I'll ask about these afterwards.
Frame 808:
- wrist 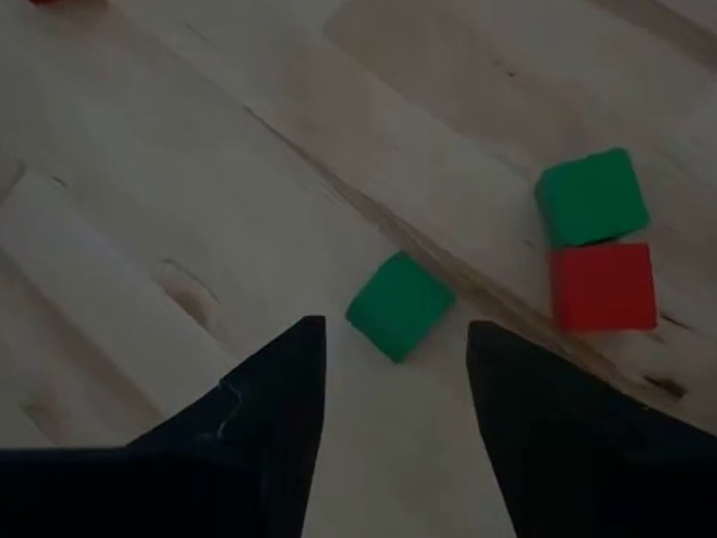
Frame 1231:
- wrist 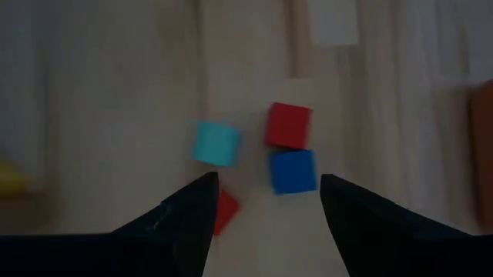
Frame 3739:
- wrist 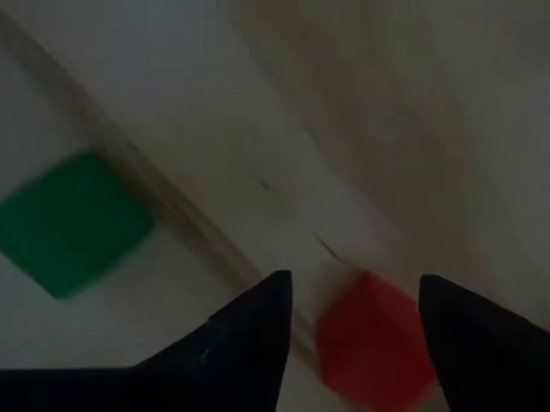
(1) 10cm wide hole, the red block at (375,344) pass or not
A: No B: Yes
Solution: B
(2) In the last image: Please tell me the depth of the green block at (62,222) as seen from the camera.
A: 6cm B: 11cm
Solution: B
